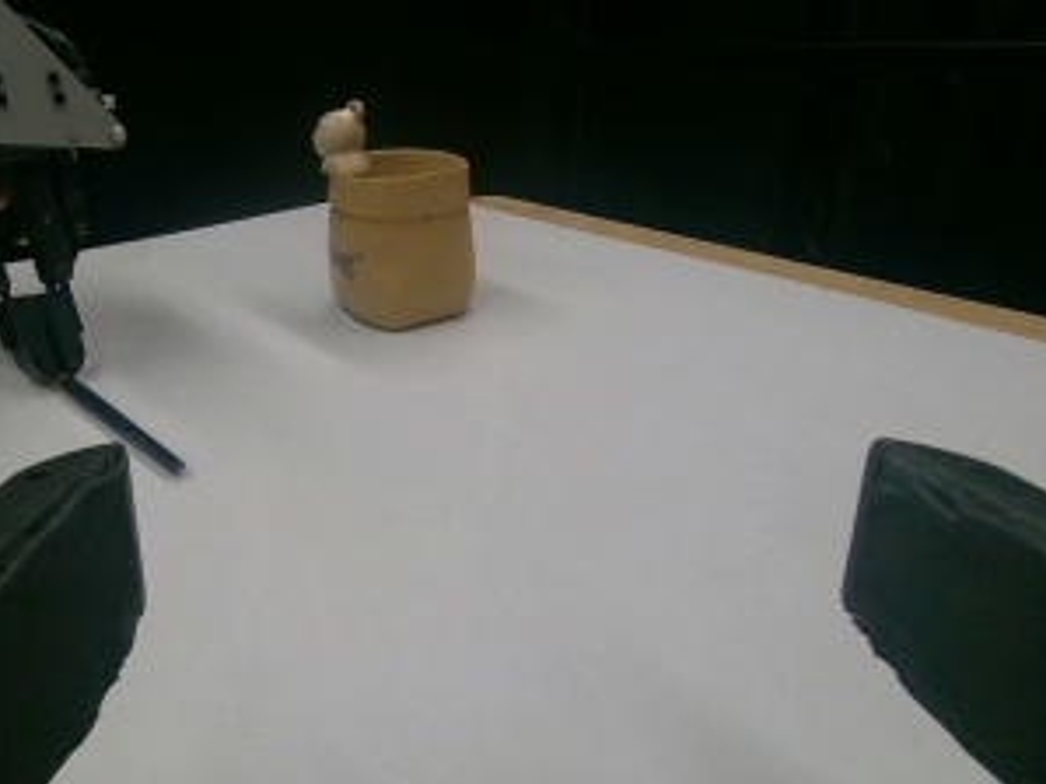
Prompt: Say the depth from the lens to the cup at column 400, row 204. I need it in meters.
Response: 0.36 m or so.

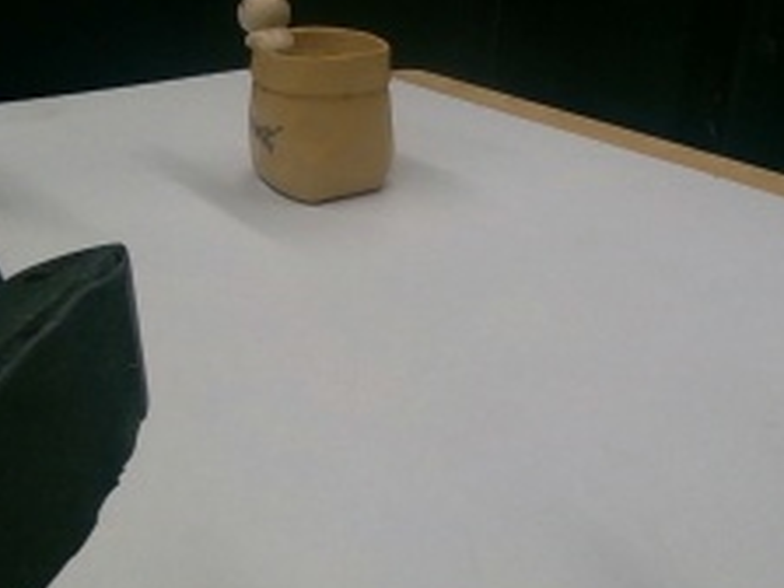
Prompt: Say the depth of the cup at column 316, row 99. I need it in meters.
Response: 0.37 m or so.

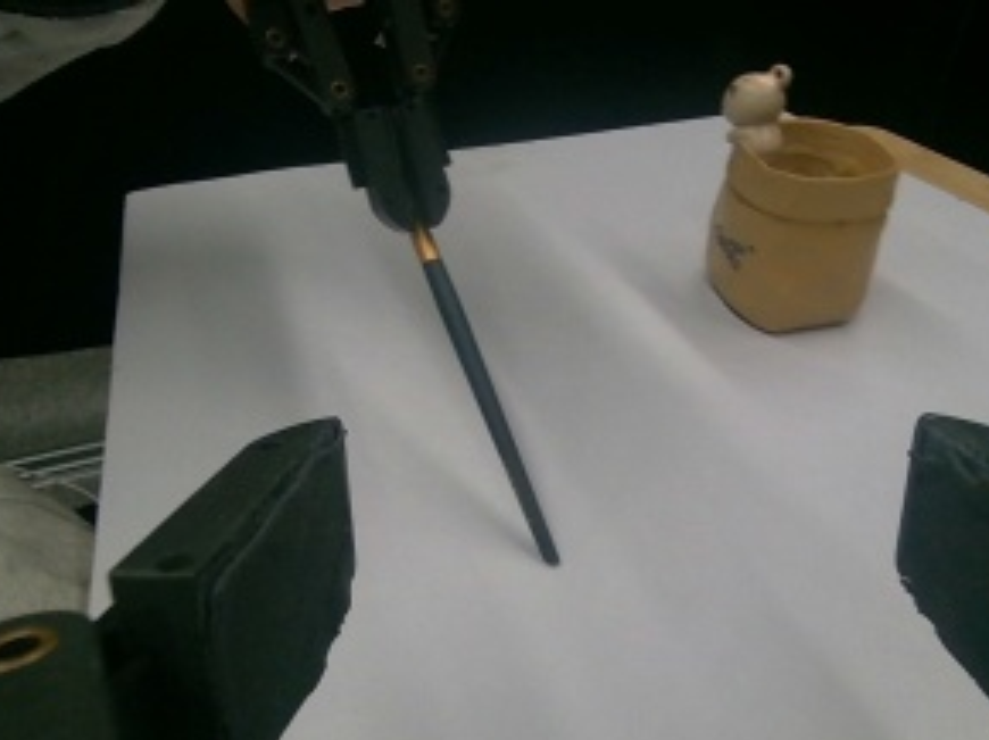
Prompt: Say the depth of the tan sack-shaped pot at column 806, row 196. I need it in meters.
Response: 0.31 m or so.

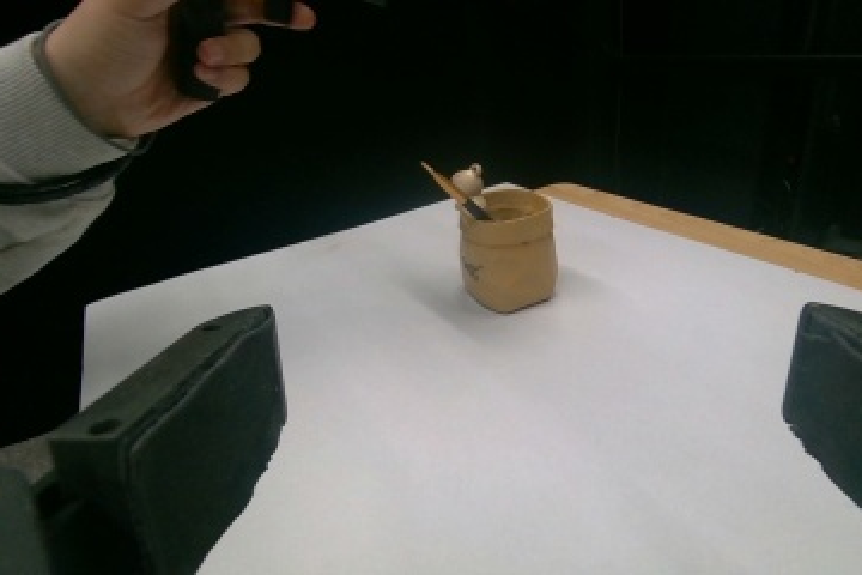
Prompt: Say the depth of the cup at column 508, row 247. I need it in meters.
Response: 0.38 m or so.

